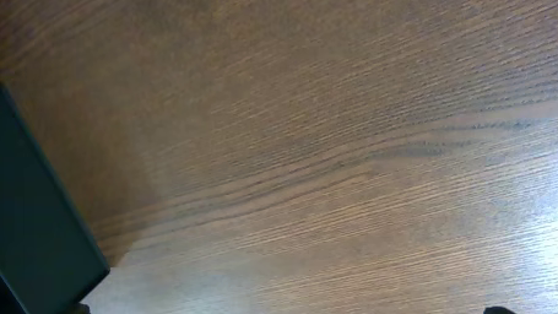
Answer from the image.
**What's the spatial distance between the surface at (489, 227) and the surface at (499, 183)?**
Straight line: 3.3 centimetres.

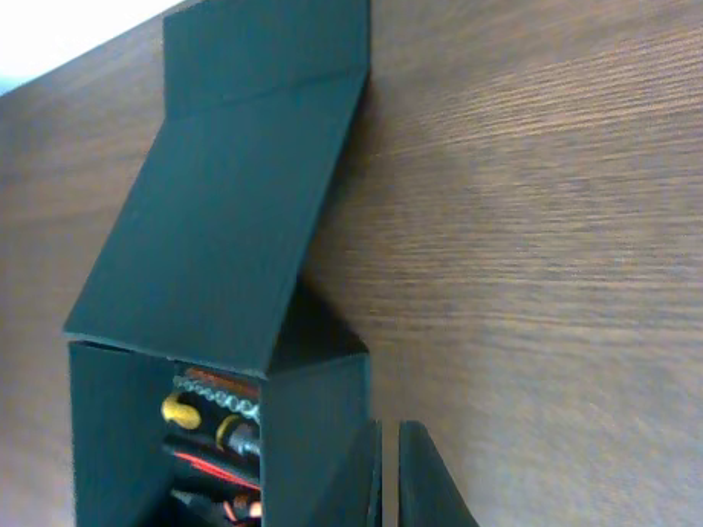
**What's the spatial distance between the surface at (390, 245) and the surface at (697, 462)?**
Straight line: 17.5 centimetres.

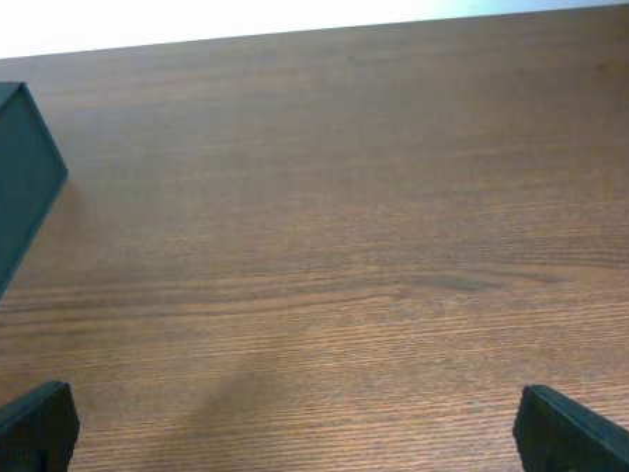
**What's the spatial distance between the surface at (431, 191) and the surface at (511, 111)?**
Straight line: 14.6 centimetres.

